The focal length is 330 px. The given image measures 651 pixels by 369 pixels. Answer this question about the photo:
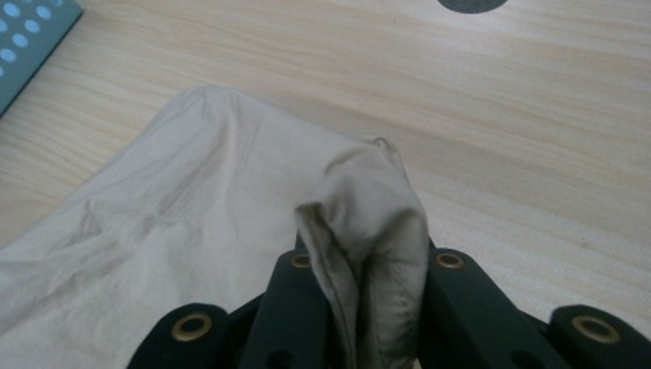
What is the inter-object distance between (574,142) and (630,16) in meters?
0.088

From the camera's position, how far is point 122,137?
0.234 meters

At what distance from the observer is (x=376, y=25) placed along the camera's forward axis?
0.732 feet

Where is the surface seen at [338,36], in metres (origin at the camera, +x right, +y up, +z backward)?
(0.009, 0.101, -0.227)

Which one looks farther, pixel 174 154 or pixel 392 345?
pixel 174 154

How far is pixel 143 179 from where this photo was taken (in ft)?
0.700

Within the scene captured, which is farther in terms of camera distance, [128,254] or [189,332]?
[128,254]

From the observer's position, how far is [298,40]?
23.3cm

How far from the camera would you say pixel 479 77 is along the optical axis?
7.60 inches

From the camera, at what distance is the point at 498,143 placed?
0.176m

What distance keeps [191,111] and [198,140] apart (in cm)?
2.6

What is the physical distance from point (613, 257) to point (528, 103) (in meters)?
0.085

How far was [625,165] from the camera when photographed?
159mm

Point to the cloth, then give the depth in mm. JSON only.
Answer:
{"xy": [191, 208], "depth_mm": 201}

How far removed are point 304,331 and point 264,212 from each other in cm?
13.7

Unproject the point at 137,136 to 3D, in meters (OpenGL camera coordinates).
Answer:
(-0.130, 0.034, -0.230)

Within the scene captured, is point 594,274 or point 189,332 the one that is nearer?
point 189,332

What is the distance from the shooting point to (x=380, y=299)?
7.1 centimetres
